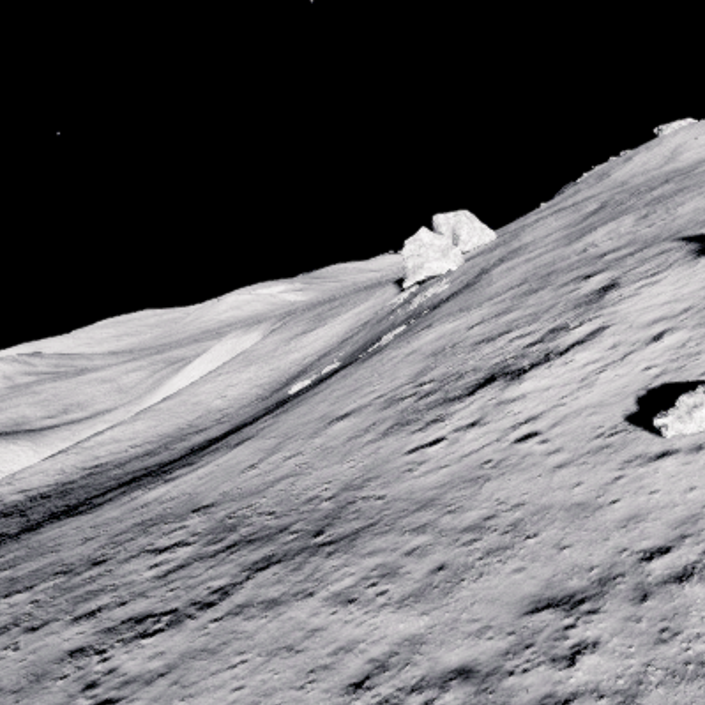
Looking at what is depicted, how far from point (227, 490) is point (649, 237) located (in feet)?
80.4

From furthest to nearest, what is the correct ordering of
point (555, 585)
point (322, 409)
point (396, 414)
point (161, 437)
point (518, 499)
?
1. point (161, 437)
2. point (322, 409)
3. point (396, 414)
4. point (518, 499)
5. point (555, 585)

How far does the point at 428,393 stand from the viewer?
74.5ft

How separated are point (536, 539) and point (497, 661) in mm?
2892

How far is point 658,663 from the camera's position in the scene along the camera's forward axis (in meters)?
7.98

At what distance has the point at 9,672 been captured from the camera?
16263 mm

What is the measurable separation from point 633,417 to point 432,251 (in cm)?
4981

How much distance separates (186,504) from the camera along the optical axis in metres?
24.5

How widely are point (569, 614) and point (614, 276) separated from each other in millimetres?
19343

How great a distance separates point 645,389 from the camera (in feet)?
49.0

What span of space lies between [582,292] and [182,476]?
21.8m

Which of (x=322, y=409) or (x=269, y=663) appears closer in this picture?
(x=269, y=663)

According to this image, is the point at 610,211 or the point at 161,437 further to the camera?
the point at 161,437

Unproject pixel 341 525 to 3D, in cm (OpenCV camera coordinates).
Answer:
(-24, 456, 1591)

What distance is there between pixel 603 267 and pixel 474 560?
2050cm

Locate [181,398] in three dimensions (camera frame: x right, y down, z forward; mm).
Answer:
(-20813, 5185, 71346)

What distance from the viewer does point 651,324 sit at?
60.6 feet

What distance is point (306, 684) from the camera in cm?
1074

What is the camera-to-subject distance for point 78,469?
56862 millimetres

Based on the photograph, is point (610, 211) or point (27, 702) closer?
point (27, 702)

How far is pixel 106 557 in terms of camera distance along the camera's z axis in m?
22.4

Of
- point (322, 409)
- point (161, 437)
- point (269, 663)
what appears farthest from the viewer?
point (161, 437)

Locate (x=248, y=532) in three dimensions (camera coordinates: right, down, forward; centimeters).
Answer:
(-316, 542, 1836)
